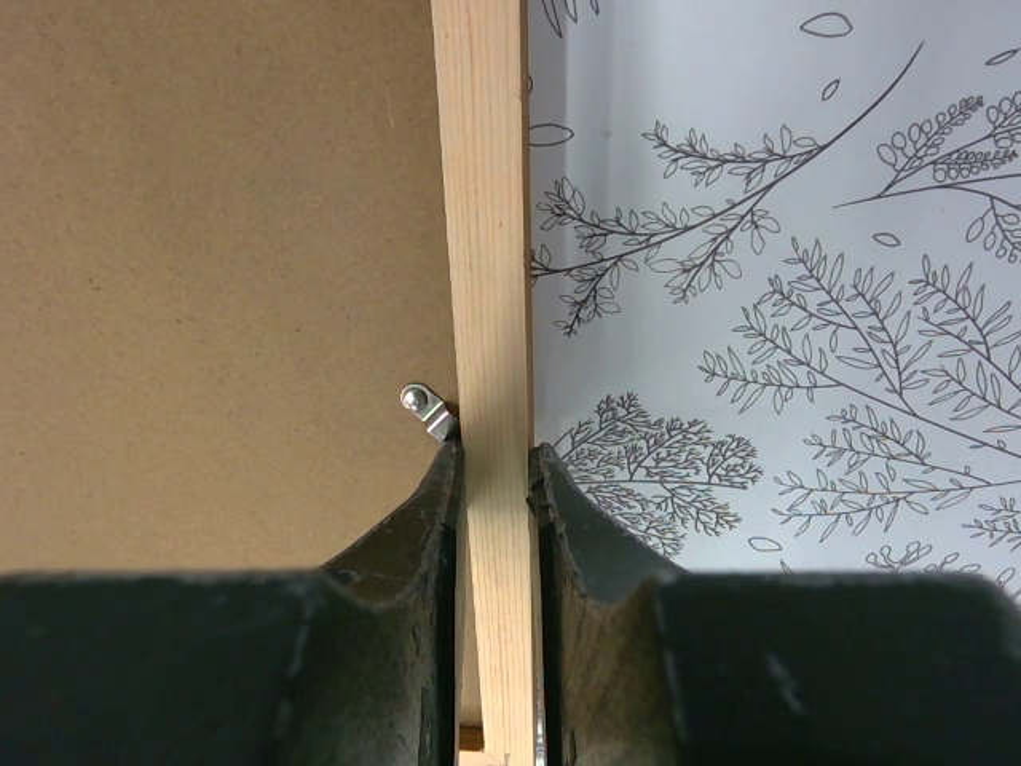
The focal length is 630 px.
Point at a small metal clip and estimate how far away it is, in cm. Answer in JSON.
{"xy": [420, 398], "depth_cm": 15.2}
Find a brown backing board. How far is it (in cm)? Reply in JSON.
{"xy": [225, 283], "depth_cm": 14.4}
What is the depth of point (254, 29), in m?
0.121
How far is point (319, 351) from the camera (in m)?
0.150
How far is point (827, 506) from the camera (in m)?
0.162
